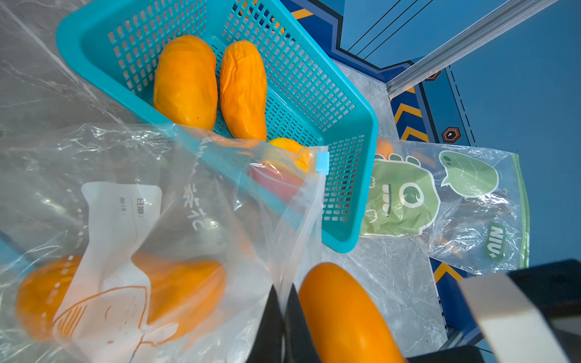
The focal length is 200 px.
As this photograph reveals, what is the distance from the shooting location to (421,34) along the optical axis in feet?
1.777

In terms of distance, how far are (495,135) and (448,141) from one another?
100 mm

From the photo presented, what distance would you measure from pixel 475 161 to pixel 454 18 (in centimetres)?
36.3

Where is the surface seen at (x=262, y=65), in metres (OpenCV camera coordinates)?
(-0.034, -0.163, 0.316)

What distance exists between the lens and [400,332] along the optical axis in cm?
43.5

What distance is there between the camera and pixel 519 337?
0.077m

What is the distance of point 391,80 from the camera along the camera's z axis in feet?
2.343

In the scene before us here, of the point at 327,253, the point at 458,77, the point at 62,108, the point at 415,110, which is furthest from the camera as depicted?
the point at 415,110

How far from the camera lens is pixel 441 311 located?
0.553 metres

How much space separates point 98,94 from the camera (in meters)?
0.242

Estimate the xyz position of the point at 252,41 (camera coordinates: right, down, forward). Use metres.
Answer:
(-0.052, -0.211, 0.335)

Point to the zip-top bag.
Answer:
(188, 194)

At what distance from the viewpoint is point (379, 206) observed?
37.7 cm

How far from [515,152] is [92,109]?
832 mm

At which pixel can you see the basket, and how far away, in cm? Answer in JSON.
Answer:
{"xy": [362, 126], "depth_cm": 38.0}

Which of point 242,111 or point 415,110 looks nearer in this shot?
point 242,111

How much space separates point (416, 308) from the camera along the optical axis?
19.12 inches

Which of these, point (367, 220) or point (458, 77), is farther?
point (458, 77)

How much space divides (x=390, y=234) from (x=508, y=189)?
237mm
